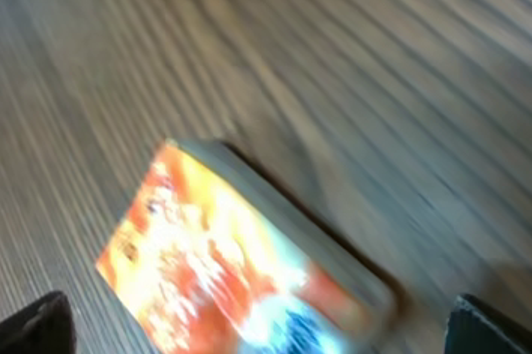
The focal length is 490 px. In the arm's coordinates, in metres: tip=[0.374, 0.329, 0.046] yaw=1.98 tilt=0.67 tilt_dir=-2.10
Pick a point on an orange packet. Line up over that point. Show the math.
Orange packet: at (259, 306)
Going straight down, the gripper lands at: (304, 293)
Error right in the image ≈ -0.012 m
Error up in the image ≈ -0.005 m
Image right, in the arm's axes = (cos(yaw), sin(yaw)) = (cos(1.98), sin(1.98)) = (-0.398, 0.917)
Image up, in the arm's axes = (-sin(yaw), cos(yaw)) = (-0.917, -0.398)
Move = error right * image right + error up * image up = -0.012 * (-0.398, 0.917) + (-0.005) * (-0.917, -0.398) = (0.009, -0.009) m
New position = tip + move = (0.374, 0.329) + (0.009, -0.009) = (0.383, 0.320) m
Distance to move = sqrt(0.009^2 + (-0.009)^2) = 0.013 m
Already lined up (within 0.02 m)? 0.013 < 0.02, so yes
